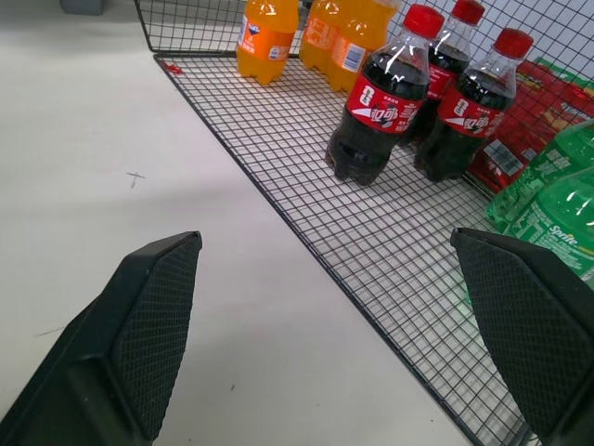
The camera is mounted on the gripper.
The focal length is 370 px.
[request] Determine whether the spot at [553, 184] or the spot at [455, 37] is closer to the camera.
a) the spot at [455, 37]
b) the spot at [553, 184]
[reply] b)
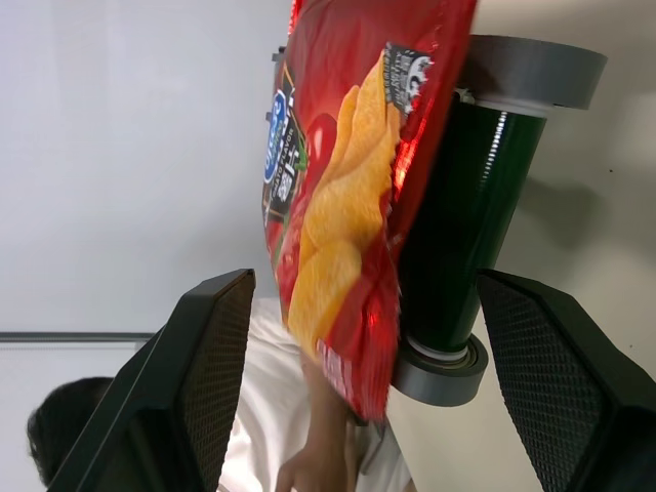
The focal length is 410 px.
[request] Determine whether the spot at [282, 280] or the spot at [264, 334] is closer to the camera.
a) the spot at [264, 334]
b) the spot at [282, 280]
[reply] b)
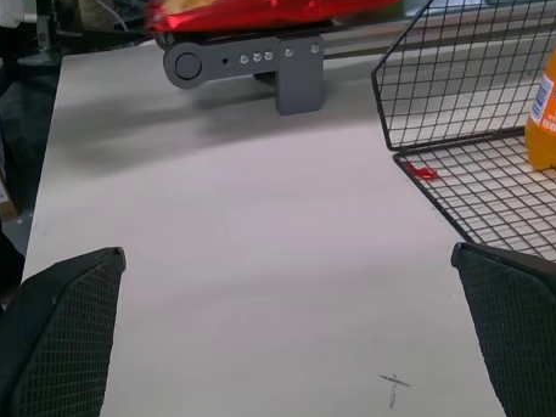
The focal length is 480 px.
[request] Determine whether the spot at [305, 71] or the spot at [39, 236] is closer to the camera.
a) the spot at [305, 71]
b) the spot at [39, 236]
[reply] b)
